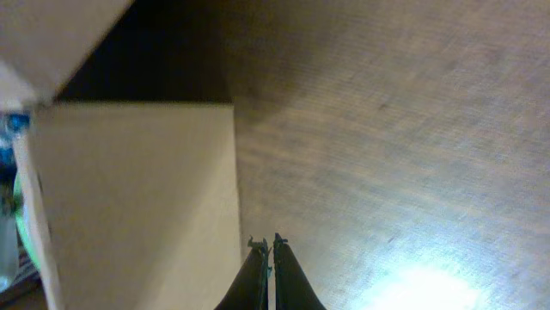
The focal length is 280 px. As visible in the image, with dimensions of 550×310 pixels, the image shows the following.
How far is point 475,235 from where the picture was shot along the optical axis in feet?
0.42

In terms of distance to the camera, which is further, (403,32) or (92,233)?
(403,32)

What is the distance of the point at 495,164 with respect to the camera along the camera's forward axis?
0.397 ft

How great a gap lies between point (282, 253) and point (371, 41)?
9.9 centimetres

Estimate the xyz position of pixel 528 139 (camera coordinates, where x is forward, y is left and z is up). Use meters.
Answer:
(0.116, -0.108, 0.006)

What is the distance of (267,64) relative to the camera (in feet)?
0.46

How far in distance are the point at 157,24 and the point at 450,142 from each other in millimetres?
158

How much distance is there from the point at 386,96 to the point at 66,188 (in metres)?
0.12

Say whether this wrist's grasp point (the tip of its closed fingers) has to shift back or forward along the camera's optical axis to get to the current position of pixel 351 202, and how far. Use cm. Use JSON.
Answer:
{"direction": "forward", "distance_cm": 4.7}

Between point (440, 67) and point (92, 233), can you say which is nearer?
point (92, 233)

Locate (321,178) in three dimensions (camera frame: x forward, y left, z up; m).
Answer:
(0.143, -0.025, -0.013)

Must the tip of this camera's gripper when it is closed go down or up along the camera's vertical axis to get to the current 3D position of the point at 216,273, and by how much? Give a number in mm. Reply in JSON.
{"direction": "down", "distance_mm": 24}

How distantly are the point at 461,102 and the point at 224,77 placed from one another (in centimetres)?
11.1

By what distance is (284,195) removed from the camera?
5.94 inches

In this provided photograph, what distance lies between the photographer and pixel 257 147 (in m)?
0.15

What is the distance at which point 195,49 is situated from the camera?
0.15 meters

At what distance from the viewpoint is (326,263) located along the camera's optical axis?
153mm

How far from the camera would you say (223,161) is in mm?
141

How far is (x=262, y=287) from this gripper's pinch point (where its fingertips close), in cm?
3.0

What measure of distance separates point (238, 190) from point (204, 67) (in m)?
0.07

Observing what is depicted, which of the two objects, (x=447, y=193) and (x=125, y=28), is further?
(x=125, y=28)

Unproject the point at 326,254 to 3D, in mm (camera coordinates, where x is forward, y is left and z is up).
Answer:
(152, -29, -54)

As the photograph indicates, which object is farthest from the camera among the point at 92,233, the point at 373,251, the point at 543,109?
the point at 373,251

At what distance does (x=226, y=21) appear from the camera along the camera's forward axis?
140mm

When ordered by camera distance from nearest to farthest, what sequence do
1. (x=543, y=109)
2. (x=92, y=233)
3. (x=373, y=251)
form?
(x=92, y=233) → (x=543, y=109) → (x=373, y=251)

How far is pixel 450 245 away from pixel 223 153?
4.69 inches

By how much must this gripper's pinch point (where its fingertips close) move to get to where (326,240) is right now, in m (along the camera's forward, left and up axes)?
(0.055, -0.029, -0.012)
